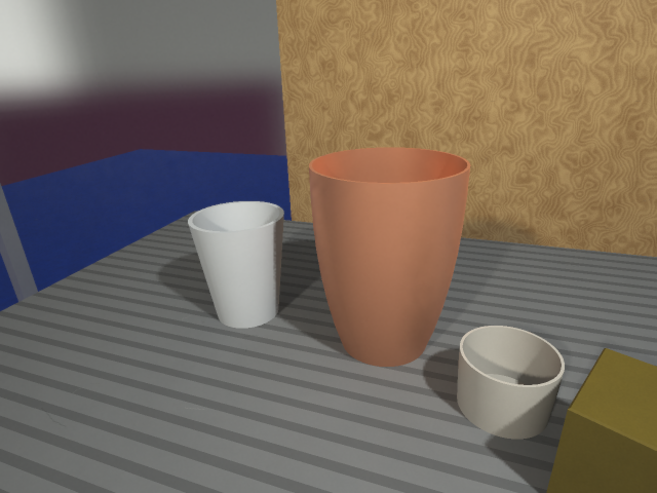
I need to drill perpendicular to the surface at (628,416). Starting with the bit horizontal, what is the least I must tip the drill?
around 90 deg
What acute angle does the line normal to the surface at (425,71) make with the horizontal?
around 0 deg
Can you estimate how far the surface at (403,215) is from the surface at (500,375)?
around 12.0 cm
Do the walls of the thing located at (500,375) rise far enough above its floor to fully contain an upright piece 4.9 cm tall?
no
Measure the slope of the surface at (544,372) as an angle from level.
around 87 deg
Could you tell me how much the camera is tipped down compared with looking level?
around 24 deg
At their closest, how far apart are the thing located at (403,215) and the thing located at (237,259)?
around 3.1 cm
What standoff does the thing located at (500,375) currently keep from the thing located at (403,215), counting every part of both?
around 2.1 cm
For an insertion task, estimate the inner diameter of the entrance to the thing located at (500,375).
around 4.7 cm
